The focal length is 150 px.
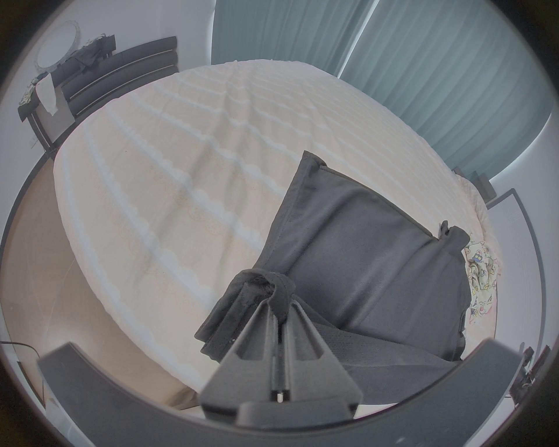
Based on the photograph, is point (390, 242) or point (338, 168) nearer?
point (390, 242)

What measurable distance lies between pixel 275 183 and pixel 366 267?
16.5 centimetres

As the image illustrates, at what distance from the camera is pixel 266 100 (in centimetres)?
31.3

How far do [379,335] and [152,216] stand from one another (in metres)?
0.30

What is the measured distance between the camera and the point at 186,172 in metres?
0.18

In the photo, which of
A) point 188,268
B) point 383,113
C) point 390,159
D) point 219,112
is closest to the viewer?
point 188,268

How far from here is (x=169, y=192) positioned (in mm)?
162

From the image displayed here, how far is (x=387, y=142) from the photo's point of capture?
399 millimetres

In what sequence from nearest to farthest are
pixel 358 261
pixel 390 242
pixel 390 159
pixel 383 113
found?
pixel 358 261
pixel 390 242
pixel 390 159
pixel 383 113

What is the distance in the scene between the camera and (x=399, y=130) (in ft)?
1.81

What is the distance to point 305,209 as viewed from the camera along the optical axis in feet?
0.61

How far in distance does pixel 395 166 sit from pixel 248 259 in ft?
1.45

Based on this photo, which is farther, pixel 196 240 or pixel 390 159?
pixel 390 159

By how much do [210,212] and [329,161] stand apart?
0.718ft

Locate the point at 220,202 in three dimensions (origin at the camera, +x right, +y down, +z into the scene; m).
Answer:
(-0.069, -0.025, 0.173)

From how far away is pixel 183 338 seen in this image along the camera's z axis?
0.349 ft

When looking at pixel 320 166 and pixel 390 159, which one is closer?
pixel 320 166

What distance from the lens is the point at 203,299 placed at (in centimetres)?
12.7

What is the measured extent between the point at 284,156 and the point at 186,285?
22.0 centimetres

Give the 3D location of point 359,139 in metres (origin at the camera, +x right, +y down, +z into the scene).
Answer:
(0.211, -0.220, 0.335)

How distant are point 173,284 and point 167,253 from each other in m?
0.03

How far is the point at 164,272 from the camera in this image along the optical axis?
0.415 ft

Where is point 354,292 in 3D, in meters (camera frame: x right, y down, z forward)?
(0.089, 0.080, 0.157)
